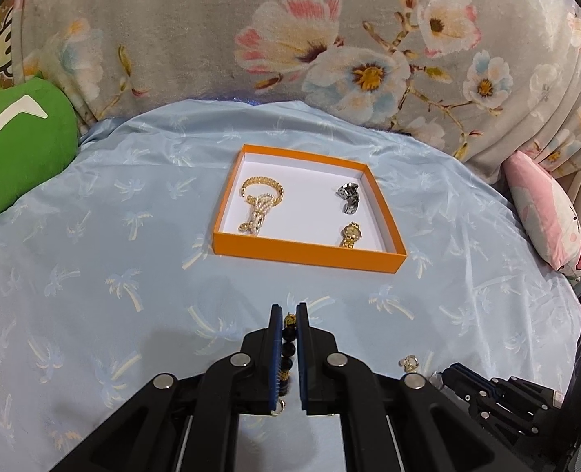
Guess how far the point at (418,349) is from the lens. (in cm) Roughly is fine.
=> about 20cm
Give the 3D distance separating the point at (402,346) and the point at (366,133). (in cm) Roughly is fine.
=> about 38cm
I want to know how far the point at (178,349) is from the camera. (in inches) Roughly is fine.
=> about 7in
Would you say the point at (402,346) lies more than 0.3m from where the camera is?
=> nope
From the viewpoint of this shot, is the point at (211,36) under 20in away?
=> yep
